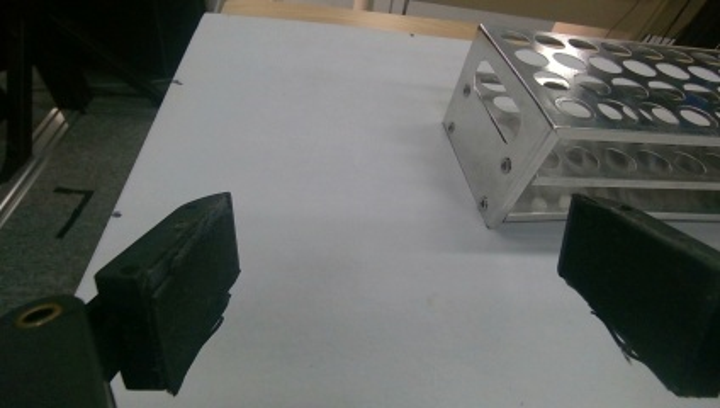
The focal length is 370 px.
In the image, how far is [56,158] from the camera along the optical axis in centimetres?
109.7

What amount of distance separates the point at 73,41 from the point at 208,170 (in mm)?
1262

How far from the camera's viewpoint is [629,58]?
22.1 cm

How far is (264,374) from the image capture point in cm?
14.2

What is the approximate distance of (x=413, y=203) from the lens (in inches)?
8.60

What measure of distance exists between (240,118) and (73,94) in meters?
1.32

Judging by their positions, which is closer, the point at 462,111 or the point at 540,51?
the point at 540,51

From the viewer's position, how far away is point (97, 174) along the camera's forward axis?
3.550ft

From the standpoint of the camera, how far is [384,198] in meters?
0.22

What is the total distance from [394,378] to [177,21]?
4.560 feet

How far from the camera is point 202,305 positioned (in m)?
0.07

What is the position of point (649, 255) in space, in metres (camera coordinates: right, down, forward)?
(0.058, 0.010, 0.073)

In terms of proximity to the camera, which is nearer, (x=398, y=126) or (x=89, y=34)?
(x=398, y=126)

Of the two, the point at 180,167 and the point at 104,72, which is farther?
the point at 104,72

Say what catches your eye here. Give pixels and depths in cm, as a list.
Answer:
- metal rack (595, 109): 17.4 cm

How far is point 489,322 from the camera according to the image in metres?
0.17

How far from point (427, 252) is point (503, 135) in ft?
0.25

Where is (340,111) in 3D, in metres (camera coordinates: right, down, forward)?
(-0.014, -0.068, 0.271)
